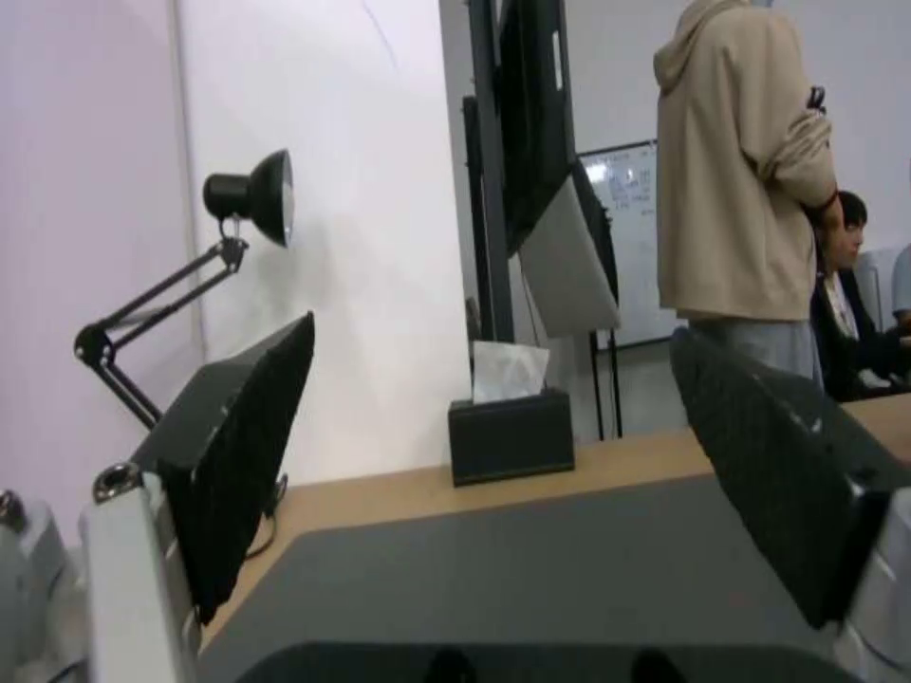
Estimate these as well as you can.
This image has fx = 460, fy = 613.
Judging from the image, the black tissue box is about 0.194 m long.
From the viewpoint of this photo, the black tissue box is 0.740 m away.
